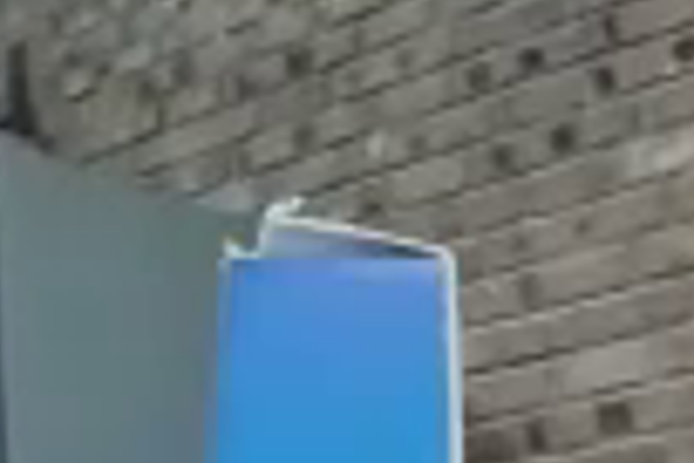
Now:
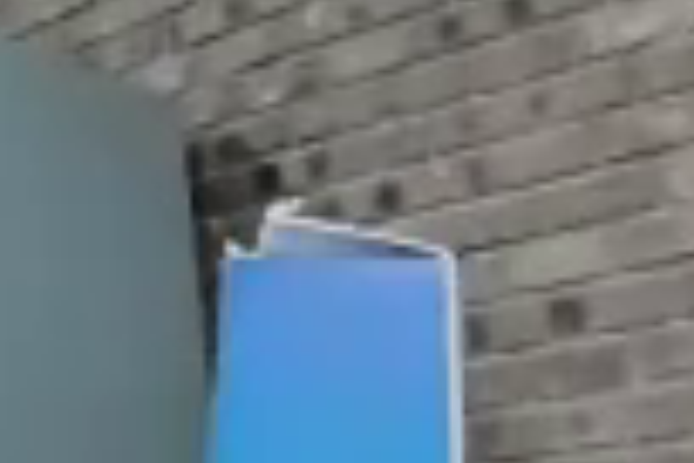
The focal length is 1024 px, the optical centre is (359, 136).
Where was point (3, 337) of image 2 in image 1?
[118, 446]
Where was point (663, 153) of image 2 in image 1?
out of view
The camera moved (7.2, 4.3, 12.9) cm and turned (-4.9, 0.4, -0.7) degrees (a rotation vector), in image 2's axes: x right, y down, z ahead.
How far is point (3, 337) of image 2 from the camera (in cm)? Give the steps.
Same point in image 1: (118, 446)
Lens distortion: too large to triangulate
Depth ≈ 93.2 cm
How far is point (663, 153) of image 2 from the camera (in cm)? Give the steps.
Same point in image 1: out of view, so can't triangulate
Depth ≈ 106.8 cm
